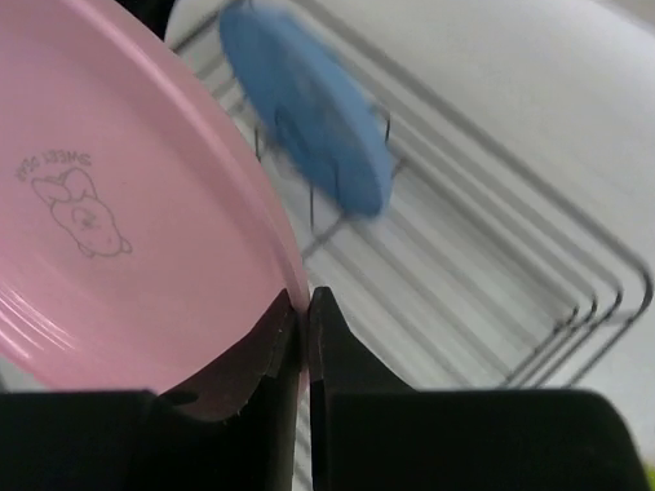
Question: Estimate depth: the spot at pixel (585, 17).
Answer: 49.0 cm

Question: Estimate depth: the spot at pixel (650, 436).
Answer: 38.3 cm

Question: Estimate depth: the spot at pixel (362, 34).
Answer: 53.7 cm

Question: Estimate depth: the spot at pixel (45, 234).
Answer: 18.5 cm

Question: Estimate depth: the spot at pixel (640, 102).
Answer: 45.7 cm

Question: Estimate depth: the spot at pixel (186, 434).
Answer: 4.2 cm

